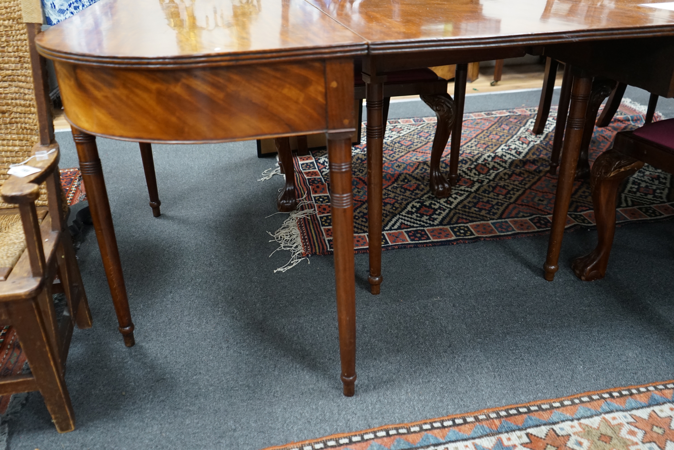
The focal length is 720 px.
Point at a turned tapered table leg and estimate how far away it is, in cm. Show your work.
Position in the image: (344, 252)
Opposite edges: (338, 133), (350, 396)
Size in pixels = √((350 - 338)² + (396 - 133)²) = 263 px
True size ≈ 58.3 cm
Depth = focal length · true size / size in pixels = 720 · 58.3 / 263 = 159.6 cm
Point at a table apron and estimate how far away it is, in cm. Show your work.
Position in the image: (195, 100)
Opposite edges: (62, 98), (327, 100)
Size in pixels = √((327 - 62)² + (100 - 98)²) = 265 px
True size ≈ 53.4 cm
Depth = focal length · true size / size in pixels = 720 · 53.4 / 265 = 145.1 cm
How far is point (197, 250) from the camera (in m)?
2.27
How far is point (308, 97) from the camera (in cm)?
146.2
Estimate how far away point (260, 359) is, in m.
1.84
